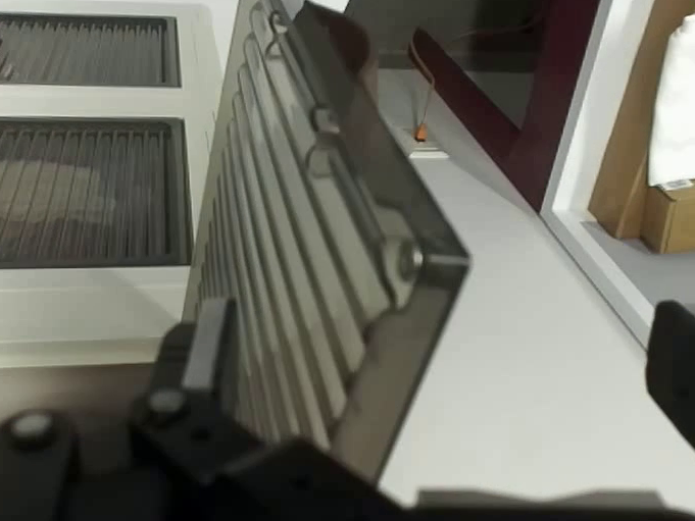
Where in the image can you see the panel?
(298,215)

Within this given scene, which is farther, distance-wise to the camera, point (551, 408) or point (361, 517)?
point (551, 408)

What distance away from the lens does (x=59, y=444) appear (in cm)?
10.2

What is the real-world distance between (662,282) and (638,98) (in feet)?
0.724

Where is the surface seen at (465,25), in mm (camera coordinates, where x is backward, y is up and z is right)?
(-1248, 389, 194)

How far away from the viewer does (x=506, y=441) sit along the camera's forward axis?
643 mm

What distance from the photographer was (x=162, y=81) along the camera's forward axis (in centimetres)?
64.1

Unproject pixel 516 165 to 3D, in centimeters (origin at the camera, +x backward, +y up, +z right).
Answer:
(-104.3, 13.1, 23.1)

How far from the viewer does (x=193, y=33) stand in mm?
740

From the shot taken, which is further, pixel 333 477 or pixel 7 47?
pixel 7 47

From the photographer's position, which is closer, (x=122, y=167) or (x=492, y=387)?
(x=122, y=167)

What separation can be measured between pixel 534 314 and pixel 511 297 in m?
0.032

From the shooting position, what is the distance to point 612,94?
0.891 metres

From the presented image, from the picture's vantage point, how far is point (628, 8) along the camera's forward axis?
83.5 centimetres

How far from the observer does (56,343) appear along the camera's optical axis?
36.5cm

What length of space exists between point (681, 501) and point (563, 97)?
1.626 feet

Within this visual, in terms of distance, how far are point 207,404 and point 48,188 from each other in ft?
1.378

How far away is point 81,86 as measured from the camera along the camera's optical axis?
0.612m
